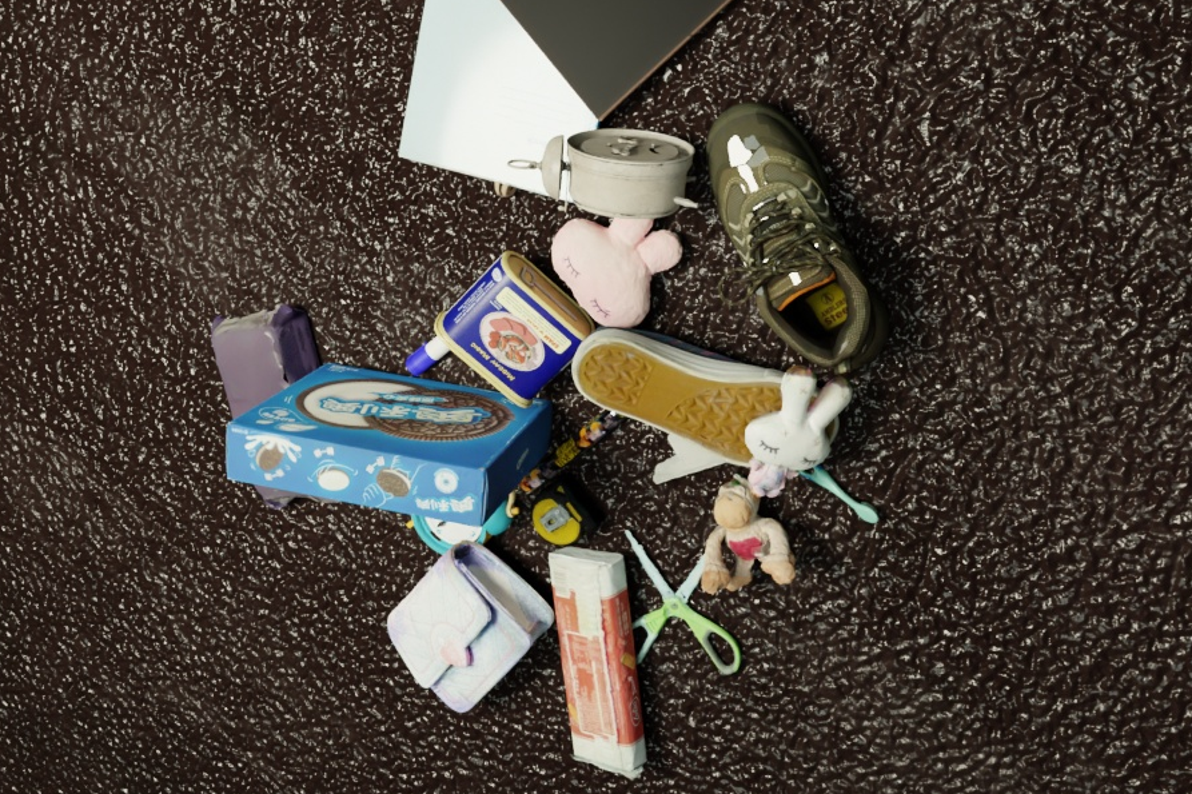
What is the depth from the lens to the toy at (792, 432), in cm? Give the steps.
Edge pixels: (842, 379), (758, 496)
True size across the view ≈ 11.9 cm
Size in pixels = sqrt((842 - 758)^2 + (496 - 379)^2) = 144 px
Focal length ≈ 1220 px
Distance = focal length * true size / size in pixels = 1220 * 11.9 / 144 = 100.8 cm
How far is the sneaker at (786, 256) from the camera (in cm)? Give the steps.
Edge pixels: (728, 107), (851, 373)
True size across the view ≈ 23.1 cm
Size in pixels = sqrt((851 - 728)^2 + (373 - 107)^2) = 293 px
Distance = focal length * true size / size in pixels = 1220 * 23.1 / 293 = 96.2 cm
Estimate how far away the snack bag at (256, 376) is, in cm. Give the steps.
Edge pixels: (252, 314), (301, 495)
True size across the view ≈ 18.9 cm
Size in pixels = sqrt((301 - 252)^2 + (495 - 314)^2) = 188 px
Distance = focal length * true size / size in pixels = 1220 * 18.9 / 188 = 122.6 cm
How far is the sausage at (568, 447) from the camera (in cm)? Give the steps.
Edge pixels: (514, 492), (616, 413)
True size across the view ≈ 12.1 cm
Size in pixels = sqrt((616 - 514)^2 + (492 - 413)^2) = 129 px
Distance = focal length * true size / size in pixels = 1220 * 12.1 / 129 = 114.4 cm
